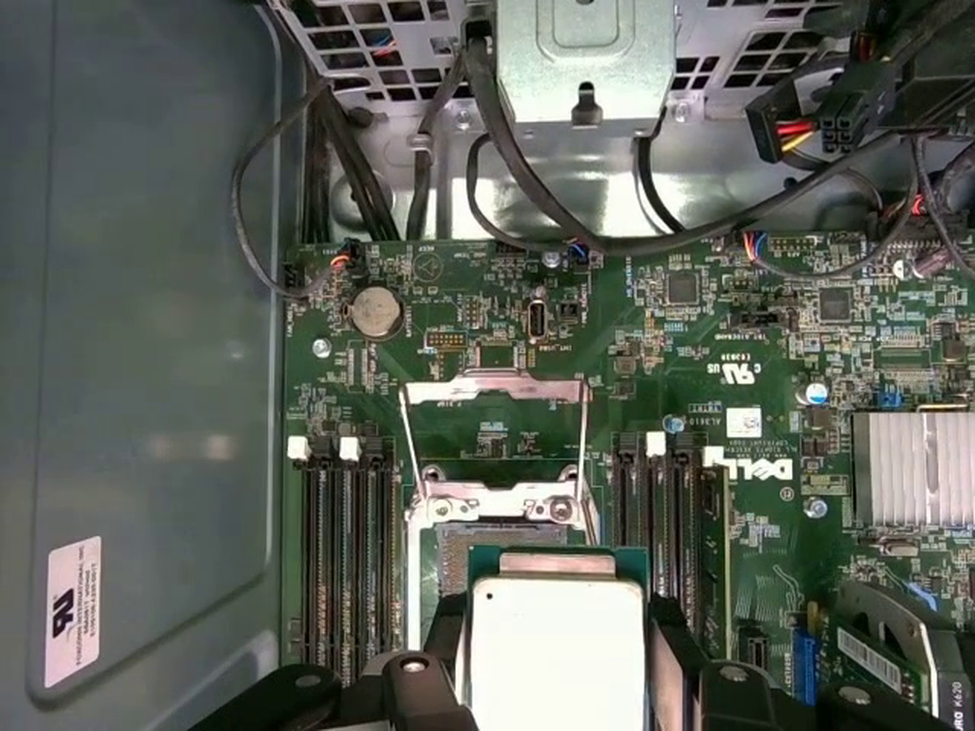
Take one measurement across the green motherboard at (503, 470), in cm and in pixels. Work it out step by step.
Actual size ≈ 22.5 cm
Opposite edges: (284, 470), (855, 470)
Apparent size = 855 - 284 = 571 px
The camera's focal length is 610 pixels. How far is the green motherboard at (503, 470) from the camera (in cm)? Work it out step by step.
Depth = focal length · actual size / apparent size = 610 · 22.5 / 571 = 24.0 cm
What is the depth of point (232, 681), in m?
0.214
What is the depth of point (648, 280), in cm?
24.1
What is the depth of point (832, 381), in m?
0.233
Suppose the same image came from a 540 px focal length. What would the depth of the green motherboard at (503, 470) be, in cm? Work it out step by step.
Depth = focal length · actual size / apparent size = 540 · 22.5 / 571 = 21.3 cm
